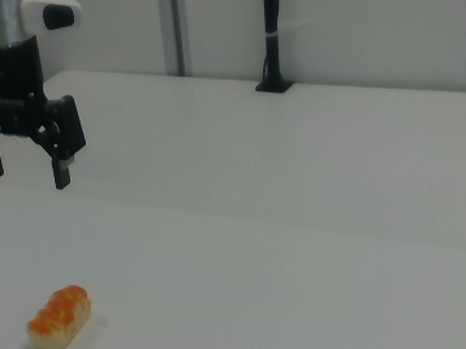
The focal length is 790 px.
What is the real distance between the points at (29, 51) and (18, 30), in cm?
3.0
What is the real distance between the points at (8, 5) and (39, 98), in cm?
10.5
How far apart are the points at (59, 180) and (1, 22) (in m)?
0.182
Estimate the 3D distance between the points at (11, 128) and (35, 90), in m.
0.058
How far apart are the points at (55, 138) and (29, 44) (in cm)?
10.6
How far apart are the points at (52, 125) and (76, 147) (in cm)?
4.2
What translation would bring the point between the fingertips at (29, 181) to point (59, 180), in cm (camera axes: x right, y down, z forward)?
3.9, 0.1, -3.4
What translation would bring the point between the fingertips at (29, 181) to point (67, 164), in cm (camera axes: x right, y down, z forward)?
4.7, -1.6, -3.5
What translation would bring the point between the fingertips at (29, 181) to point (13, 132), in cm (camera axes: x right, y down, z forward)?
-1.0, -5.0, -4.3
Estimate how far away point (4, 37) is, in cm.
77.9
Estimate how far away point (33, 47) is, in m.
0.815
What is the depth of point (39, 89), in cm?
83.4
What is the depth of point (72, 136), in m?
0.857
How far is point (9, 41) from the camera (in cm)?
78.3
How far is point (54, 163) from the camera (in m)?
0.863
